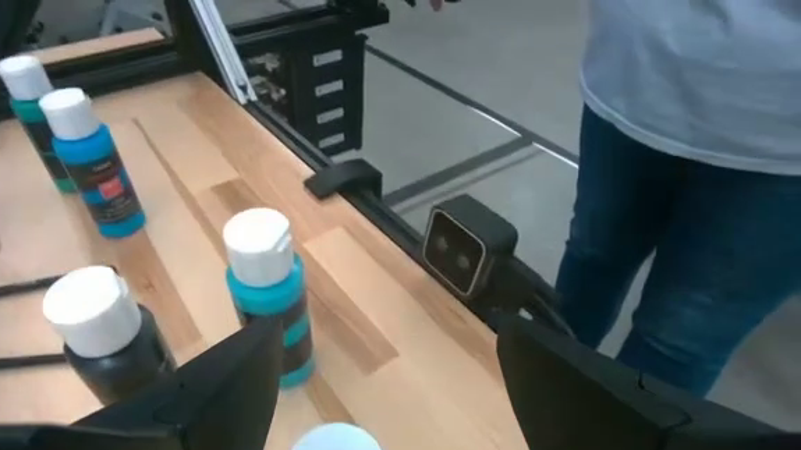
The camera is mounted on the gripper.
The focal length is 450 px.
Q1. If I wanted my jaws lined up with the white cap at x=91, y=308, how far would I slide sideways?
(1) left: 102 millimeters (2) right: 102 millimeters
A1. 1

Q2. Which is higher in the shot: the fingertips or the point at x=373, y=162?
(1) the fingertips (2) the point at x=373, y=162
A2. 2

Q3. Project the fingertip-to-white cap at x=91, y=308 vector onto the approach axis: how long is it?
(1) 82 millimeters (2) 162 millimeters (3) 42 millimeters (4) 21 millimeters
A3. 3

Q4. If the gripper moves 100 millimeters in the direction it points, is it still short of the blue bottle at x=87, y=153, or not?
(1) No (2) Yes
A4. 2

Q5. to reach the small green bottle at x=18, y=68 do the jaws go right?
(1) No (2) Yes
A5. 1

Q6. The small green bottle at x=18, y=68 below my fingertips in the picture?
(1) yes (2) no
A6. 2

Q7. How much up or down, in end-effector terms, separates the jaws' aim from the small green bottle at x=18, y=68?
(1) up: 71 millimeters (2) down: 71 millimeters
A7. 1

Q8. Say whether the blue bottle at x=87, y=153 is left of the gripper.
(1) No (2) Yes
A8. 2

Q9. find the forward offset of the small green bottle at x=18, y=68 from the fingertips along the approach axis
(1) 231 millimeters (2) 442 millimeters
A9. 1

